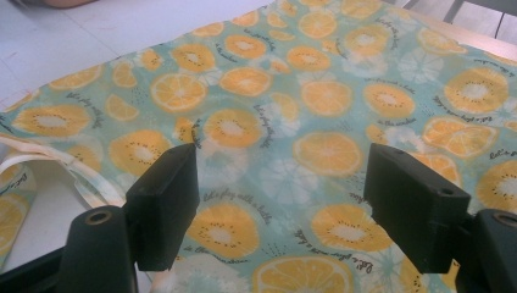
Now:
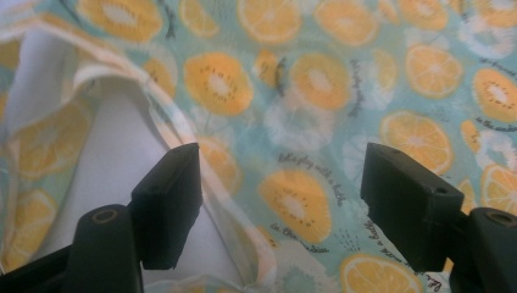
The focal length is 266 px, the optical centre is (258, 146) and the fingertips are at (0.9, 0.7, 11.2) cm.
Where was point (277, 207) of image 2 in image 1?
[201, 237]
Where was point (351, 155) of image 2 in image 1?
[269, 178]
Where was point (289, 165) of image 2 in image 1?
[213, 201]
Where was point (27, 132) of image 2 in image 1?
out of view
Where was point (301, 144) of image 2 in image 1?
[221, 180]
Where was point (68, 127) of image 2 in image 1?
[3, 222]
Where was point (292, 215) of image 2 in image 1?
[216, 241]
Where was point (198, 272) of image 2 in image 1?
out of view
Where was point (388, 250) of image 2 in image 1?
[316, 249]
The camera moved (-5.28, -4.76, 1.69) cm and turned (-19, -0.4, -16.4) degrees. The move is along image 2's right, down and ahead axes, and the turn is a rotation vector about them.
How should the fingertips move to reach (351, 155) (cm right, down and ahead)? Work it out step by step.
Same point in image 1: (269, 178)
Lens distortion: small
Corrected for the turn = (269, 178) rotated by (19, 0.4, 16.4) degrees = (274, 92)
Parallax in x = 274 − 351 = -77 px
Pixels from centre = 274 − 258 = 16 px
Depth = (focal length × move right − pixels from centre × move ahead) ÷ parallax = (266 × (-5.28) − 16 × 1.69) ÷ (-77) = (-1404.48 − 27.04) ÷ (-77) = -1431.52 ÷ (-77) = 18.6 cm
Right of the camera = (x − centre x) × depth ÷ focal length = (351 − 258) × 18.6 ÷ 266 = 6.5 cm
Down from the camera = (y − centre y) × depth ÷ focal length = (155 − 146) × 18.6 ÷ 266 = 0.6 cm
From the fingertips = (right, down, depth) − fingertips = (6.5, 0.6, 18.6) − (0.9, 0.7, 11.2) = (5.6, -0.1, 7.4) cm
Would the fingertips close on that exact spot? no
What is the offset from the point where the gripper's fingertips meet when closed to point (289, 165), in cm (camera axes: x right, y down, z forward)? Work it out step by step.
Same point in image 1: (213, 201)
Lens distortion: small
Corrected for the turn = (213, 201) rotated by (19, 0.4, 16.4) degrees = (214, 98)
Parallax in x = 214 − 289 = -75 px
Pixels from centre = 214 − 258 = -44 px
Depth = (focal length × move right − pixels from centre × move ahead) ÷ parallax = (266 × (-5.28) − (-44) × 1.69) ÷ (-75) = (-1404.48 − (-74.36)) ÷ (-75) = -1330.12 ÷ (-75) = 17.7 cm
Right of the camera = (x − centre x) × depth ÷ focal length = (289 − 258) × 17.7 ÷ 266 = 2.1 cm
Down from the camera = (y − centre y) × depth ÷ focal length = (165 − 146) × 17.7 ÷ 266 = 1.3 cm
From the fingertips = (right, down, depth) − fingertips = (2.1, 1.3, 17.7) − (0.9, 0.7, 11.2) = (1.2, 0.6, 6.5) cm
Would the fingertips close on that exact spot? no
